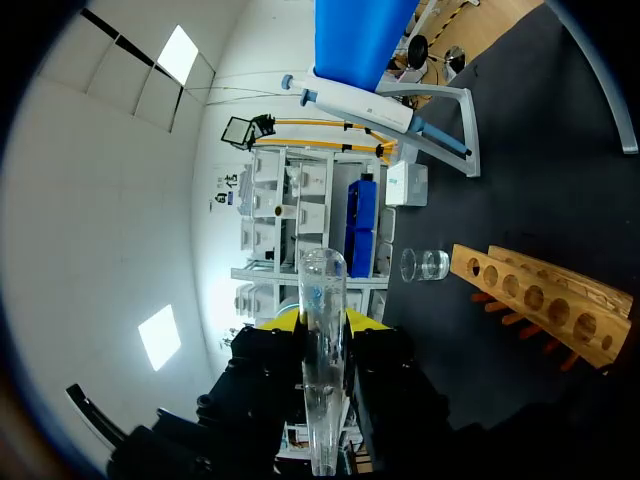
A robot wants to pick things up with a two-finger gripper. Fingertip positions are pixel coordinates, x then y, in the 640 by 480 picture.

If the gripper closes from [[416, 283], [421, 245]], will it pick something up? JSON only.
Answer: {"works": true}

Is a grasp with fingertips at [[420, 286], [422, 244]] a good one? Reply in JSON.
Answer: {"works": true}

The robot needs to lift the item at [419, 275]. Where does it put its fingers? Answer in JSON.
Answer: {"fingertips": [[419, 286], [420, 243]]}

